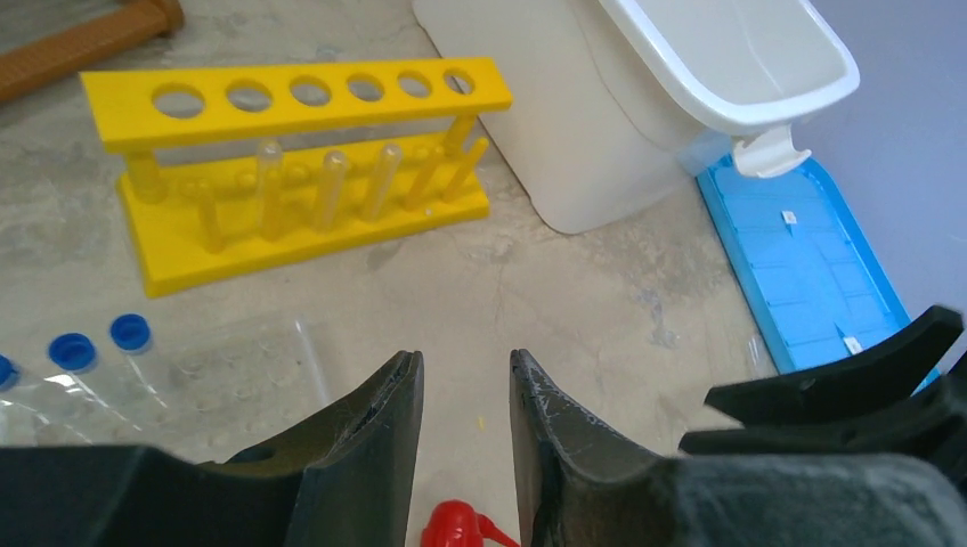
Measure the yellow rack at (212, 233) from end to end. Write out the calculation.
Actual size ≈ 24.3 cm
Edges: (117, 185), (507, 91)
Apparent size = √((507 − 117)² + (185 − 91)²) = 401 px
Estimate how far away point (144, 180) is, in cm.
26.0
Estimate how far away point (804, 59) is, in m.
0.39
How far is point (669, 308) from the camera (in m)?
0.44
